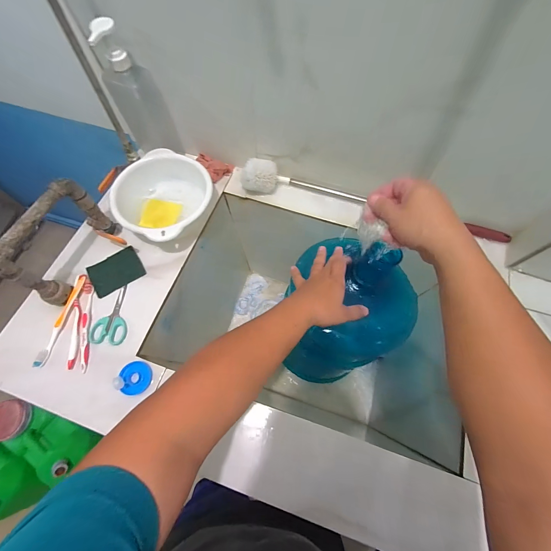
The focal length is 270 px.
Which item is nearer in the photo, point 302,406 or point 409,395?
point 409,395

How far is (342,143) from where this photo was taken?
23.86 inches

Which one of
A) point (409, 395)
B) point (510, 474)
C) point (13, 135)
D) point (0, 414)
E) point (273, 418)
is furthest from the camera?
point (13, 135)

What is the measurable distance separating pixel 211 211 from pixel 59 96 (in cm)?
95.8

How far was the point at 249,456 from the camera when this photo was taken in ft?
1.433

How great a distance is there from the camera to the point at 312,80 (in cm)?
58.7

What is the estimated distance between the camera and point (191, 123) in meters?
0.633

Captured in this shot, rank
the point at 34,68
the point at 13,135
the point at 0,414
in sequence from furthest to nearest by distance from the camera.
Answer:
the point at 13,135 → the point at 34,68 → the point at 0,414

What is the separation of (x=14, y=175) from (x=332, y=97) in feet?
5.102

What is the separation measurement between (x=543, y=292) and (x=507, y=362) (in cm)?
48.9

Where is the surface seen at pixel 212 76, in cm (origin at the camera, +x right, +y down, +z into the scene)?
(-13.7, -42.8, 58.0)

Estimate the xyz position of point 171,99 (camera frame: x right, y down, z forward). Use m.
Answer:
(-0.227, -0.382, 0.585)

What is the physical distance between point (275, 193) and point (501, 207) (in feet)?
1.583

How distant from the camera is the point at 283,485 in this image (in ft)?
1.384

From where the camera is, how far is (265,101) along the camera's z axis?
62.8 cm

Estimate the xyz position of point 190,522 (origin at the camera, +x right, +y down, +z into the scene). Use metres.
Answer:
(-0.172, 0.502, 0.547)

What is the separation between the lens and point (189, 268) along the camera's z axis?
60.0cm

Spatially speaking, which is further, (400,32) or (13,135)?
(13,135)

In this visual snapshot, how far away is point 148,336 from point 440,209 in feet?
1.711

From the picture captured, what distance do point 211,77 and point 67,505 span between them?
2.316 ft

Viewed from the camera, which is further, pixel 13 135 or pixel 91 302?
pixel 13 135

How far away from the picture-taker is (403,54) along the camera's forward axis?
51.7 centimetres

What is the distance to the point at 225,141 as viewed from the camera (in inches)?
26.41
